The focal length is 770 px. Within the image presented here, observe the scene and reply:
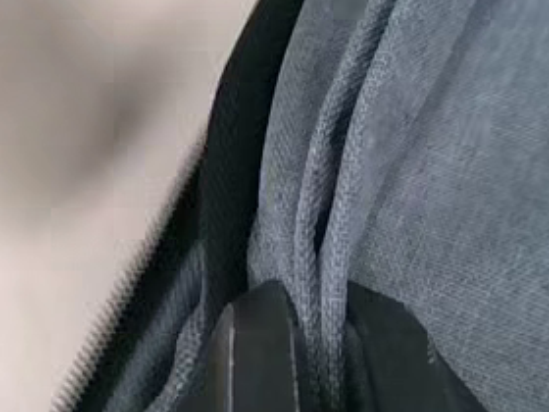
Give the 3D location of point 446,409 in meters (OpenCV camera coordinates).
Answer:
(0.015, 0.018, 0.068)

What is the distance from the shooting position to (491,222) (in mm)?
104

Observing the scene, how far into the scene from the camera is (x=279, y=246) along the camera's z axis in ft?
0.293

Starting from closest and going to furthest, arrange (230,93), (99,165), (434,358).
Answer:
(434,358) < (230,93) < (99,165)

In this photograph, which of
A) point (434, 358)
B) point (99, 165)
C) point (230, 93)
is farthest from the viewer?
point (99, 165)

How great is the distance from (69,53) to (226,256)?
0.079m

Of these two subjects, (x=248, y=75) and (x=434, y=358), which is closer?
(x=434, y=358)

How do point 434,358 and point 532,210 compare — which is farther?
point 532,210

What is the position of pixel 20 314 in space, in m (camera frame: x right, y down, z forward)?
(-0.042, 0.018, 0.125)

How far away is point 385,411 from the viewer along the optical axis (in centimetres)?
6.6

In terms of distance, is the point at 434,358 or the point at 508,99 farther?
the point at 508,99

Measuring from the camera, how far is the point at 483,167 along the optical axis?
0.355 feet

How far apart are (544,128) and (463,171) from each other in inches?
0.55

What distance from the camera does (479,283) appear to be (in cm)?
10.1

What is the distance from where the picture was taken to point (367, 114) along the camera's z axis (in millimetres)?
94

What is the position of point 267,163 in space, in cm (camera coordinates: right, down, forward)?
(-0.1, -0.5, 9.6)

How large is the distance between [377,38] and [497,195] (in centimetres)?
2.7

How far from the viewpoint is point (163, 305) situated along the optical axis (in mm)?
116

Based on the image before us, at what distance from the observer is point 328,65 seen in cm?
10.0

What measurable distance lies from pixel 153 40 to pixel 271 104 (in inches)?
2.49

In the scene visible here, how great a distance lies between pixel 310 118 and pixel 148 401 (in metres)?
0.045

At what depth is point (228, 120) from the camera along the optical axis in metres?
0.101

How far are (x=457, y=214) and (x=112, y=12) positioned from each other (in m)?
0.089
